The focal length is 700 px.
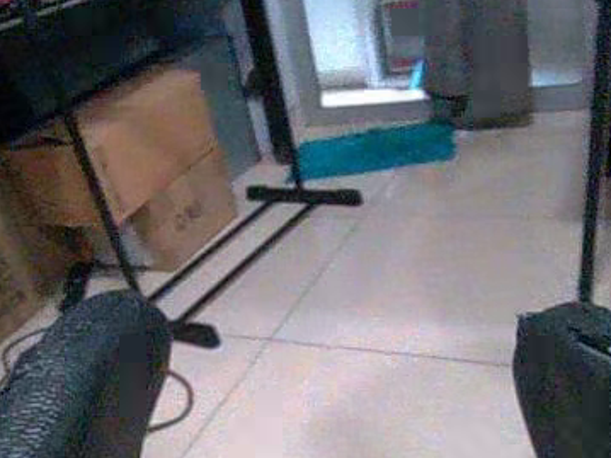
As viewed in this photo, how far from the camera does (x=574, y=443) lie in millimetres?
83

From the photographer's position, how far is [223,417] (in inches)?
47.79

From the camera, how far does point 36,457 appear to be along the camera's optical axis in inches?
2.39

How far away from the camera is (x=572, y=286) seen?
1.35m

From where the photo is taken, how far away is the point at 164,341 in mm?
101

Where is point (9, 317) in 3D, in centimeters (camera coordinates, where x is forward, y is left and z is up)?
(158.5, 68.8, -20.5)

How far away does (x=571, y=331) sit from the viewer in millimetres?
83

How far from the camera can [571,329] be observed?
83mm

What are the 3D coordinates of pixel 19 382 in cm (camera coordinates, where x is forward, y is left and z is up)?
(7.0, 2.9, -1.6)

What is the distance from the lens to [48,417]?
0.213 feet

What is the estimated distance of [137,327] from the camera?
3.47 inches
